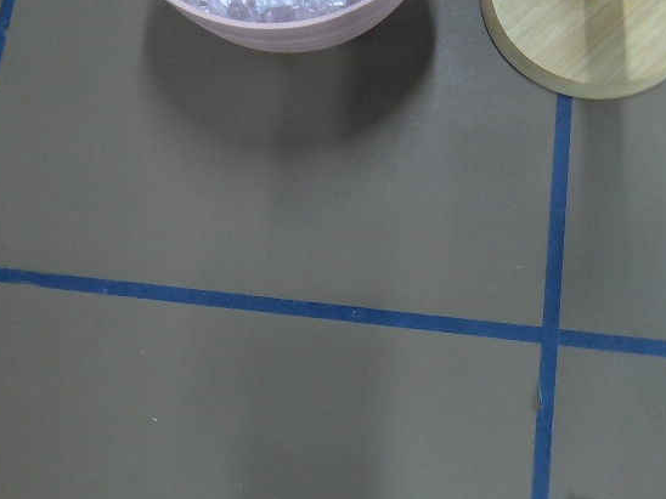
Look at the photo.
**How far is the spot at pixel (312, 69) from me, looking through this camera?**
It's about 387 millimetres away.

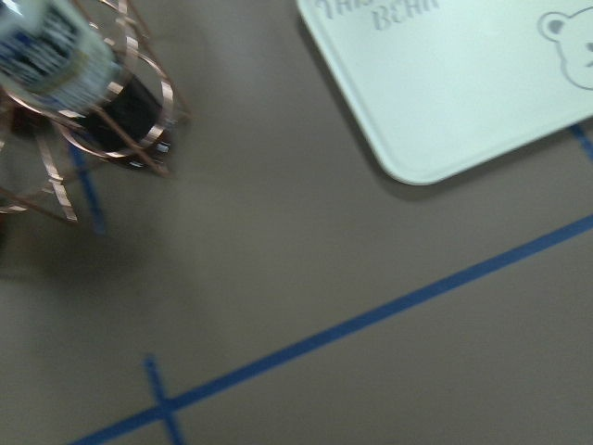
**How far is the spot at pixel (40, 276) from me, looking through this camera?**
It's about 396 millimetres away.

